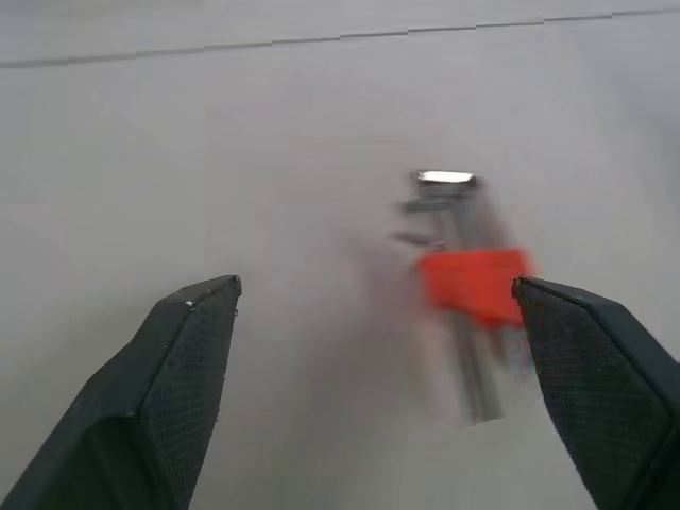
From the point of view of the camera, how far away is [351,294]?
0.411ft

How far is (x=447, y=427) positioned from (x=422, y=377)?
1.5cm

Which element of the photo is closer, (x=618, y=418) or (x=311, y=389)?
(x=618, y=418)

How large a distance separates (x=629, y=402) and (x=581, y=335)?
0.014 metres

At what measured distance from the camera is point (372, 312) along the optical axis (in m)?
0.124

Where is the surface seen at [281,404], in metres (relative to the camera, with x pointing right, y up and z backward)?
(-0.013, -0.033, -0.095)

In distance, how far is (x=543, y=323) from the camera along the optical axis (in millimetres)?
87

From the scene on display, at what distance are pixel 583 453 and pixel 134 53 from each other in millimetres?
180

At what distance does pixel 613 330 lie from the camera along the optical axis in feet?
0.219

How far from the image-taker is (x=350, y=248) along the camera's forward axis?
0.133 meters

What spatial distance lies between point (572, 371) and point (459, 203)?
90 millimetres

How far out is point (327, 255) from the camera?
5.11 inches

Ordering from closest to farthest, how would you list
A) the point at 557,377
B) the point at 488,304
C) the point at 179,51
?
the point at 557,377 < the point at 488,304 < the point at 179,51

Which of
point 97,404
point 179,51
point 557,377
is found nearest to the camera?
point 97,404

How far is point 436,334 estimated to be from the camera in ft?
0.410

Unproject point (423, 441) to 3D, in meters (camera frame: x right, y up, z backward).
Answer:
(0.021, -0.046, -0.104)

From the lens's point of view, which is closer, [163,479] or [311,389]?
[163,479]

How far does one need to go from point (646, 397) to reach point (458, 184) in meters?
0.112

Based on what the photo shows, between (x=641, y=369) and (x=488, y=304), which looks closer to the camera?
(x=641, y=369)

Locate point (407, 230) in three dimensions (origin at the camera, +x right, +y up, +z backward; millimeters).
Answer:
(23, 9, -142)

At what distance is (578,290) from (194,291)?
77 mm

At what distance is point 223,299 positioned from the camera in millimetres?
89

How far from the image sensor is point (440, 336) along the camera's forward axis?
0.125 metres
